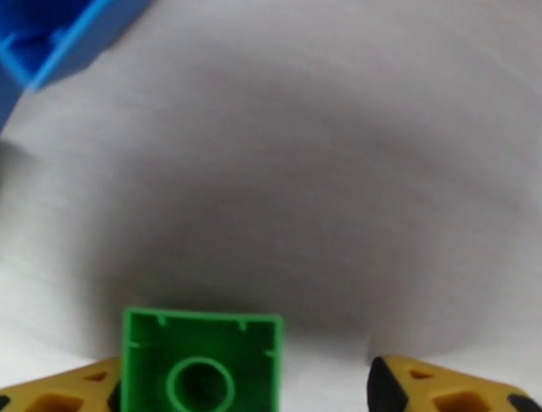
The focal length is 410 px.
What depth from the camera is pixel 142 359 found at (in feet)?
0.226

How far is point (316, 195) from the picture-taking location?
0.076m

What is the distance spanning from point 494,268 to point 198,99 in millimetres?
76

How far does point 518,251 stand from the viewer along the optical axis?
0.085 m

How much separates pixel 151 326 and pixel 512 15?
0.090 metres

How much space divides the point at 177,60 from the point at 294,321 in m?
0.060

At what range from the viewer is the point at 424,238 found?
8.1 cm

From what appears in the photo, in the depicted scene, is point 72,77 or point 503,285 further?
point 503,285

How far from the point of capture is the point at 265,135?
7.0cm

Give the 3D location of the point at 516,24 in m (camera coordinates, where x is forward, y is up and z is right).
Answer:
(0.061, 0.033, 0.047)

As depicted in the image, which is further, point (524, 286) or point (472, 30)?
point (524, 286)

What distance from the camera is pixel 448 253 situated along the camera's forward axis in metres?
0.083

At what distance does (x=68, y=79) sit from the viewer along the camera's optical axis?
0.211 ft

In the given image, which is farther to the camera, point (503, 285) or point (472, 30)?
point (503, 285)

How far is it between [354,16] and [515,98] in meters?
0.037

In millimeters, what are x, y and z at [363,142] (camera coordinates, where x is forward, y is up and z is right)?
(71, 11, 16)

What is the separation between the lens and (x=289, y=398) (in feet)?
0.342
